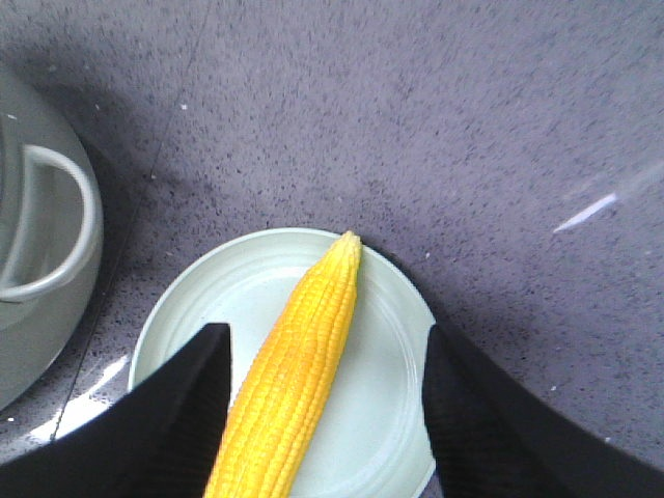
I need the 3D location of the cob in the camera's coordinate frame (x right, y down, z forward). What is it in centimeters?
(-3.1, 10.2, 29.3)
